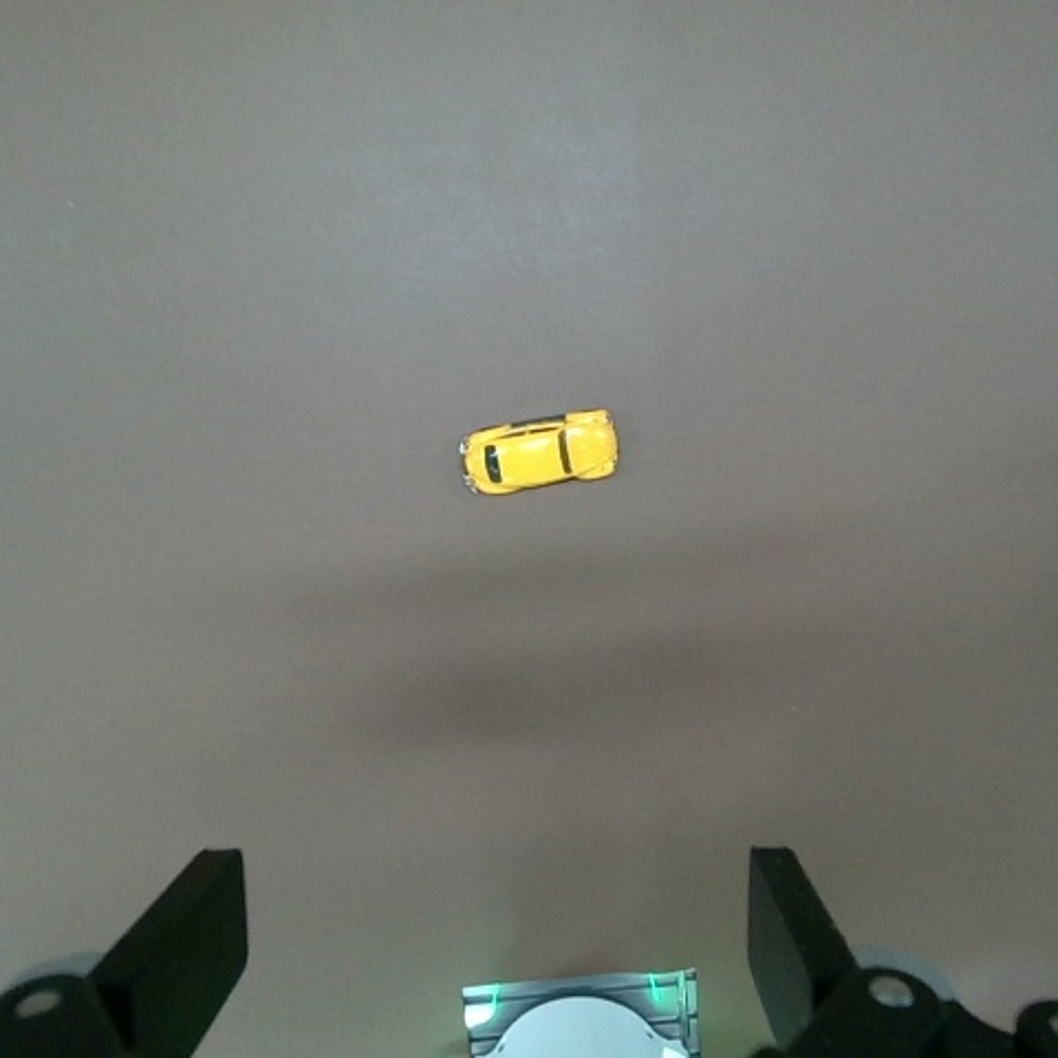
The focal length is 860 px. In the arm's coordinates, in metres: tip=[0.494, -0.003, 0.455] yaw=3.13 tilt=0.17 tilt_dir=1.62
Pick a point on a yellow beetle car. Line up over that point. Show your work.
Yellow beetle car: pixel (534, 452)
Where the gripper would land: (531, 471)
Gap right in the image ≈ 0.003 m
Gap up in the image ≈ 0.012 m
Image right, in the arm's axes = (cos(yaw), sin(yaw)) = (cos(3.13), sin(3.13)) = (-1.000, 0.012)
Image up, in the arm's axes = (-sin(yaw), cos(yaw)) = (-0.012, -1.000)
Move = gap right · image right + gap up · image up = 0.003 · (-1.000, 0.012) + 0.012 · (-0.012, -1.000) = (-0.003, -0.012) m
Target = tip + move = (0.494, -0.003) + (-0.003, -0.012) = (0.491, -0.015) m
Distance to move = √((-0.003)² + (-0.012)²) = 0.012 m
Lined up before the move (within 0.02 m)? 0.012 < 0.02, so yes
